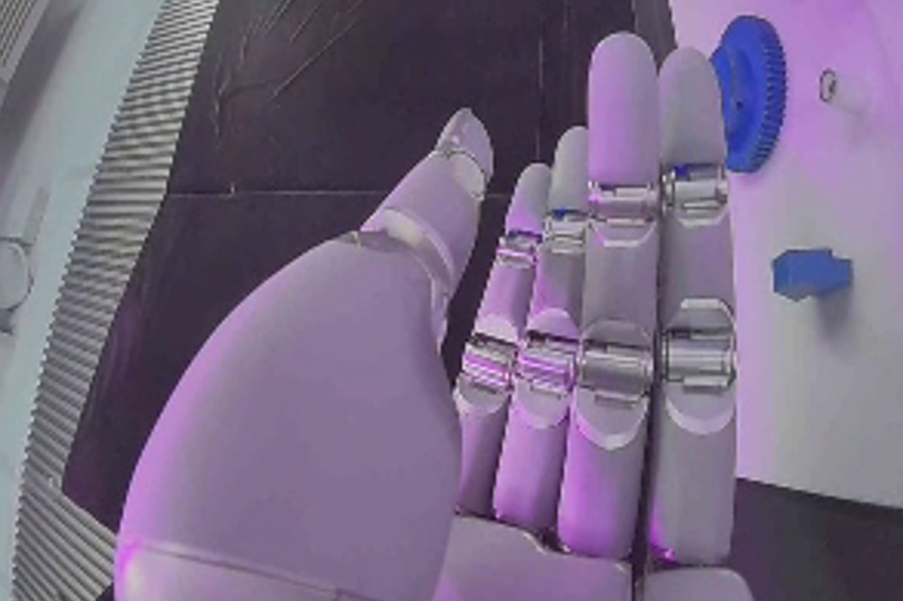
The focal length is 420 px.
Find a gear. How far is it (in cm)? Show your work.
Location: (750, 90)
Edges: (748, 16), (748, 171)
Size in pixels = 171 − 16 = 155 px
Actual size ≈ 5.3 cm
Distance = focal length × actual size ÷ size in pixels = 420 × 5.3 ÷ 155 = 14.4 cm
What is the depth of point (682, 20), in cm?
21.7
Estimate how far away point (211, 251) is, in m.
1.083
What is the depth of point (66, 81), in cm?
158.1
